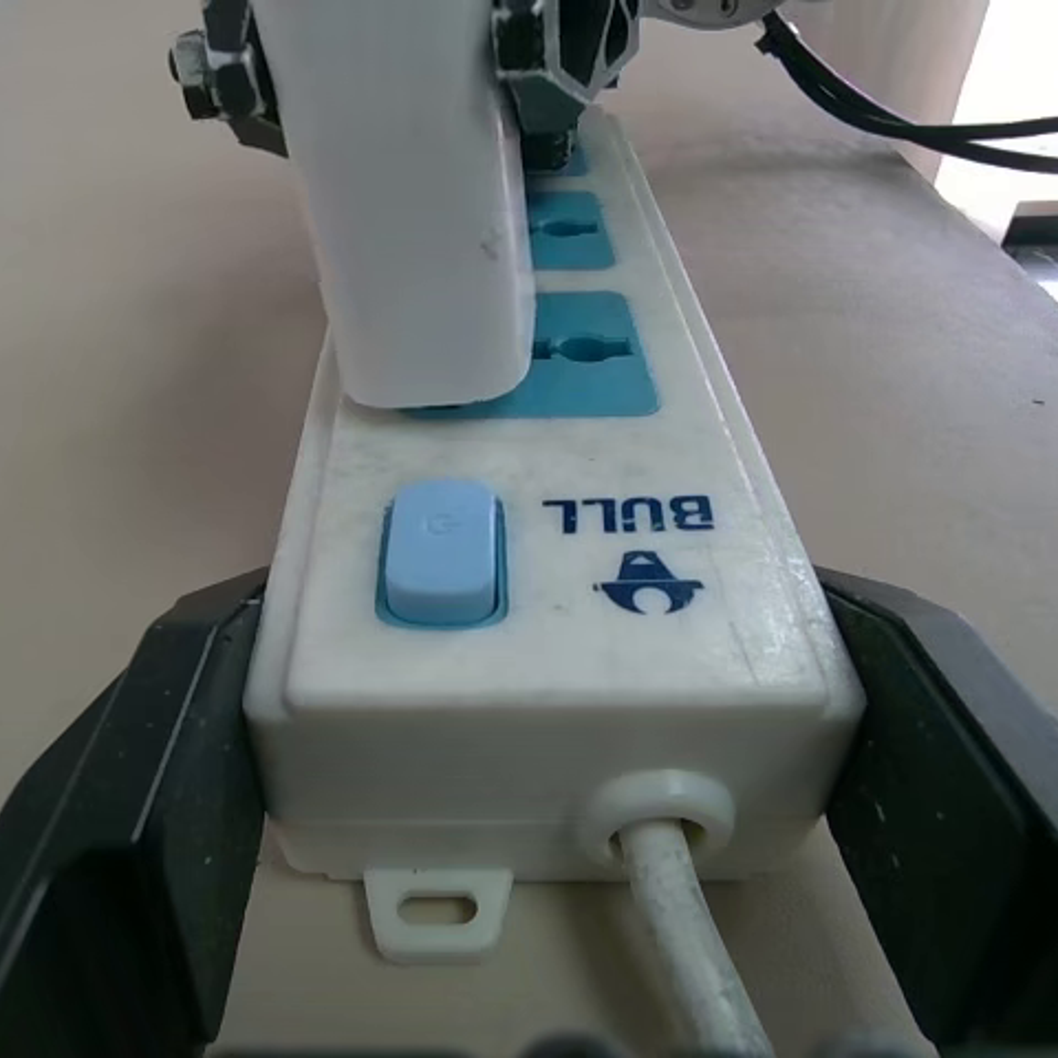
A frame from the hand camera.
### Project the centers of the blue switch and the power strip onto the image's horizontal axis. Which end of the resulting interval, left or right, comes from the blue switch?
left

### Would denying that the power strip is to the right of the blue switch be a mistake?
yes

